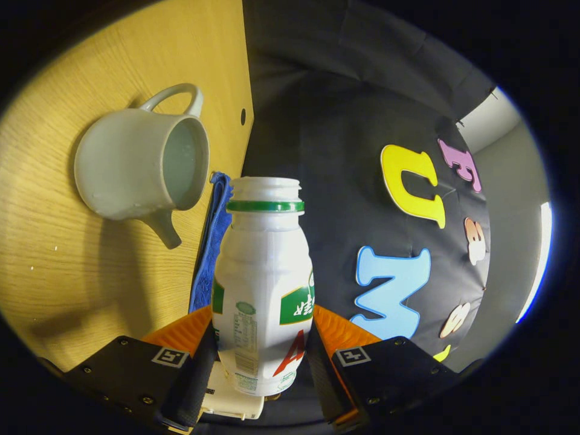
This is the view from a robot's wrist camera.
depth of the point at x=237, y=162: 19.9 in.
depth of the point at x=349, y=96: 24.2 in.
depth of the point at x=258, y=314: 2.8 in.
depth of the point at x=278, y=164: 21.7 in.
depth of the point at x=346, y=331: 3.4 in.
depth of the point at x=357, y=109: 24.6 in.
